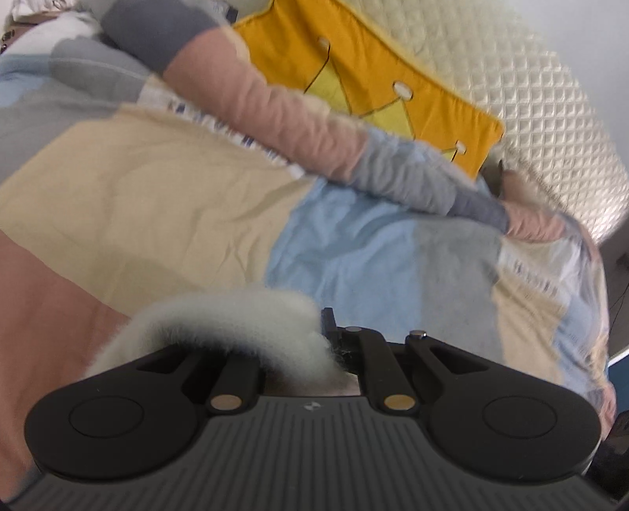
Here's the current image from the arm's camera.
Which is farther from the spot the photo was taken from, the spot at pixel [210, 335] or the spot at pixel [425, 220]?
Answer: the spot at pixel [425, 220]
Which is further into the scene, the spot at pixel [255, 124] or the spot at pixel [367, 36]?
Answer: the spot at pixel [367, 36]
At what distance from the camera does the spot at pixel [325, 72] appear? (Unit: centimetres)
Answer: approximately 44.5 cm
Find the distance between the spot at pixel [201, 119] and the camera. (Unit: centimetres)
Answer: approximately 25.8 cm
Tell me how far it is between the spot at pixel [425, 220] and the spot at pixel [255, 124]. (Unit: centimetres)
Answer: approximately 23.9 cm
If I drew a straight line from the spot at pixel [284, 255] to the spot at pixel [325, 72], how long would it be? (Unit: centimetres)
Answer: approximately 36.3 cm
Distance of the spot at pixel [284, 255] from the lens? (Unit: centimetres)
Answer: approximately 25.7 cm
